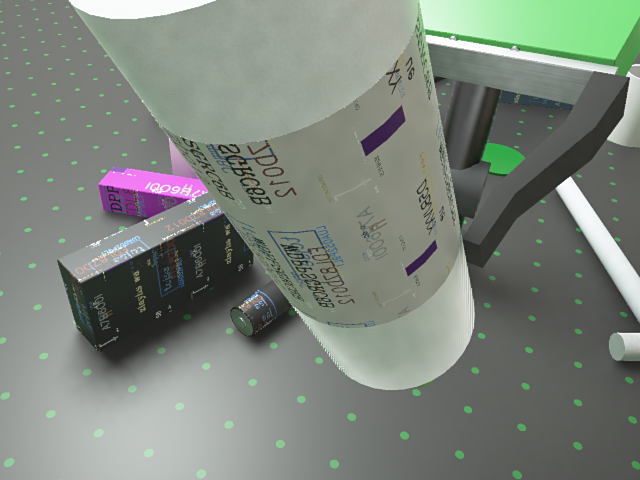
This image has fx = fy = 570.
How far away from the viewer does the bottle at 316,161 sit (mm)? 158 millimeters
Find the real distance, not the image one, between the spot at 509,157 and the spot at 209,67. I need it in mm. 786 millimeters
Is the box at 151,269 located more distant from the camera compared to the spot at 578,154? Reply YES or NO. YES
